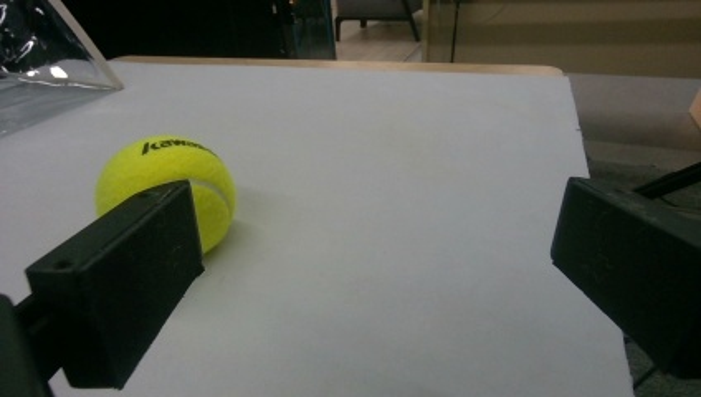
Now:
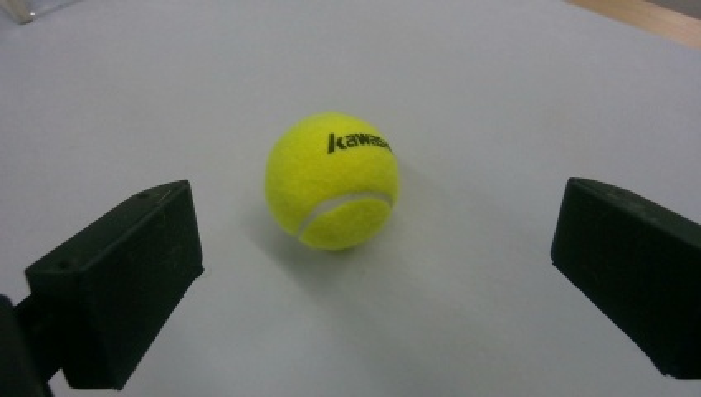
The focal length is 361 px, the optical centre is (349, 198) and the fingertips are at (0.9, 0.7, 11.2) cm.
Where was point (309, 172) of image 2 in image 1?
[126, 172]
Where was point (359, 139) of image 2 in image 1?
[174, 142]
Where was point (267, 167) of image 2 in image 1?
[93, 191]
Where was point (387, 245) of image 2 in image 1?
[246, 251]
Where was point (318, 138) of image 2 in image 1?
[133, 147]
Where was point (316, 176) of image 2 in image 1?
[132, 173]
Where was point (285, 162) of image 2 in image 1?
[105, 175]
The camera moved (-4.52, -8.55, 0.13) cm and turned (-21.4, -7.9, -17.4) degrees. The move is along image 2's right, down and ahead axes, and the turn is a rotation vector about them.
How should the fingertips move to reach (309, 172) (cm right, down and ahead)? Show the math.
In image 1: (126, 172)
Lens distortion: small
With the camera's turn undone = (126, 172) rotated by (21.4, 7.9, 17.4) degrees = (205, -31)
Shift in y = -31 - 172 = -203 px
Pixels from centre = -31 - 198 = -229 px
Depth = (focal length · move down - pixels from centre · move ahead) / shift = (361 · (-8.55) - (-229) · 0.13) / (-203) = (-3086.55 - (-29.77)) / (-203) = -3056.78 / (-203) = 15.1 cm
Right of the camera = (x - centre x) · depth / focal length = (309 - 349) · 15.1 / 361 = -1.7 cm
Down from the camera = (y - centre y) · depth / focal length = (172 - 198) · 15.1 / 361 = -1.1 cm
Offset = (right, down, depth) - fingertips = (-1.7, -1.1, 15.1) - (0.9, 0.7, 11.2) = (-2.6, -1.8, 3.9) cm
Would the fingertips close on that exact spot? no
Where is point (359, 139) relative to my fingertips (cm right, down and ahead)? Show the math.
In image 1: (174, 142)
Lens distortion: small
With the camera's turn undone = (174, 142) rotated by (21.4, 7.9, 17.4) degrees = (257, -54)
Shift in y = -54 - 139 = -193 px
Pixels from centre = -54 - 198 = -252 px
Depth = (focal length · move down - pixels from centre · move ahead) / shift = (361 · (-8.55) - (-252) · 0.13) / (-193) = (-3086.55 - (-32.76)) / (-193) = -3053.79 / (-193) = 15.8 cm
Right of the camera = (x - centre x) · depth / focal length = (359 - 349) · 15.8 / 361 = 0.4 cm
Down from the camera = (y - centre y) · depth / focal length = (139 - 198) · 15.8 / 361 = -2.6 cm
Offset = (right, down, depth) - fingertips = (0.4, -2.6, 15.8) - (0.9, 0.7, 11.2) = (-0.5, -3.3, 4.6) cm
Would the fingertips close on that exact spot? no
